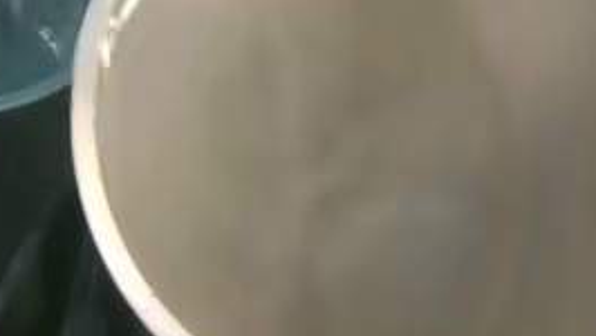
need distance the point at <585, 101> to the cream cup at <397, 128>
Give it in centimetres. Round it. Digits only.
3
Tell which is farther away: the point at <558, 305> or the point at <382, 119>.
point at <382, 119>
Estimate the camera's range to the cream cup at <397, 128>. Give it in centimetres. Round it. Digits only.
12
